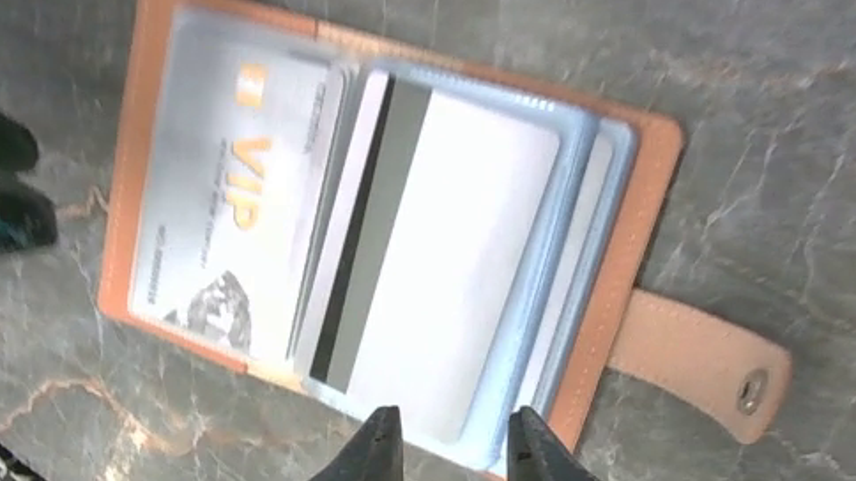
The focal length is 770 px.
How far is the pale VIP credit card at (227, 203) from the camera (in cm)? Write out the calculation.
Physical size ~ 8.8 cm
Endpoints: (198, 339), (261, 47)
Size in pixels = sqrt((261 - 198)**2 + (339 - 47)**2) = 299 px
Depth = focal length * physical size / size in pixels = 770 * 8.8 / 299 = 22.7 cm
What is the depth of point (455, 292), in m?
0.197
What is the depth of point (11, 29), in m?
0.251
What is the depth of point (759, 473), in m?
0.190
